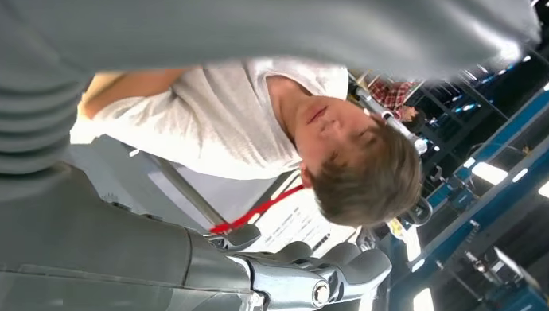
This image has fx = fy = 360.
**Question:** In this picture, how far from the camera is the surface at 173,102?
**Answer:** Roughly 25.4 inches

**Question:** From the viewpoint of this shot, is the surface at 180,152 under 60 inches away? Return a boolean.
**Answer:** True

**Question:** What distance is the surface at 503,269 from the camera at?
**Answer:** Roughly 76.2 inches

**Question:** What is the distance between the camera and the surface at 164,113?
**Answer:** Roughly 24.7 inches

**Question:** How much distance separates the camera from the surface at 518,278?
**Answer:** Roughly 74.9 inches

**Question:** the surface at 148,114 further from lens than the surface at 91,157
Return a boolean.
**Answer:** False

